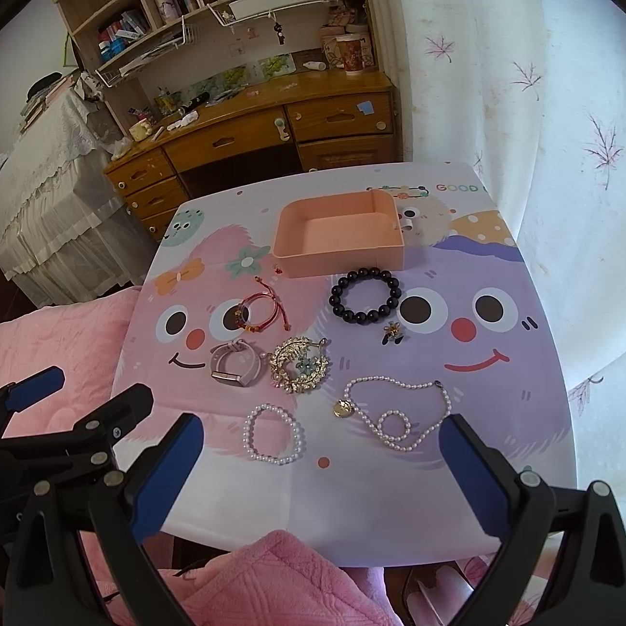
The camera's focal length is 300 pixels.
depth at the pink box seen at (340, 233)	441 millimeters
the gold brooch seen at (310, 370) width, estimated	72 millimeters
